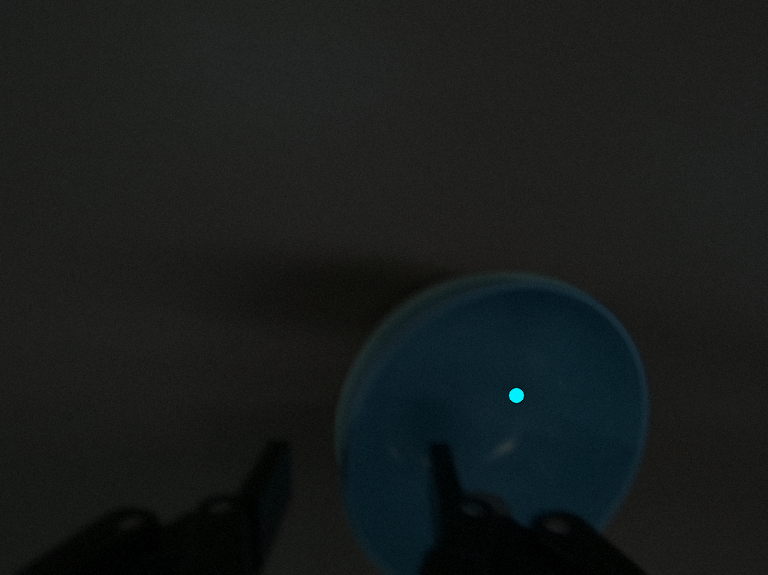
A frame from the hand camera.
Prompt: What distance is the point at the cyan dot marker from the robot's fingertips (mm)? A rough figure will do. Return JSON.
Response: {"value_mm": 85}

